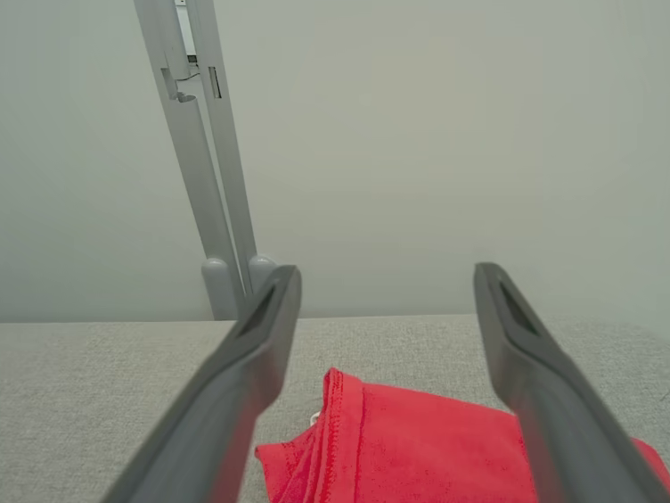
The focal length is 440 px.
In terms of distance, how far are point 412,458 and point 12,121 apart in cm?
58.1

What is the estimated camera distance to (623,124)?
0.522m

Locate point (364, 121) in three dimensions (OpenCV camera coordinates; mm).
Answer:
(38, -157, 530)

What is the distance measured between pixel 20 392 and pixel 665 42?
0.703m

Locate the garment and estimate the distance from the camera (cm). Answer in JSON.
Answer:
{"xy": [407, 475], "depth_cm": 21.4}

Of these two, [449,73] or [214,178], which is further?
[214,178]

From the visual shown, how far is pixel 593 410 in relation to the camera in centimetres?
6.7

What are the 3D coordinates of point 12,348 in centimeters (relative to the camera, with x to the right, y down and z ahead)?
(-24.8, 7.5, 35.8)

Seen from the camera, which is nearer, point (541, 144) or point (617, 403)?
point (617, 403)

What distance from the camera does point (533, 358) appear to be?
0.259 feet

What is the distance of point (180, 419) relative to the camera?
0.072 m

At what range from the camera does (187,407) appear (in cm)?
7.5

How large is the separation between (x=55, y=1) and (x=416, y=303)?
583mm

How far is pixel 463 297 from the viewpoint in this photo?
682mm

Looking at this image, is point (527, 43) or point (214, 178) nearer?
point (527, 43)

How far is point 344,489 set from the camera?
20.9cm

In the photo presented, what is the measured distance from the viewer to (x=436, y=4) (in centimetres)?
45.4

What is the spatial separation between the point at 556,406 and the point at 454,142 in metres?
0.513
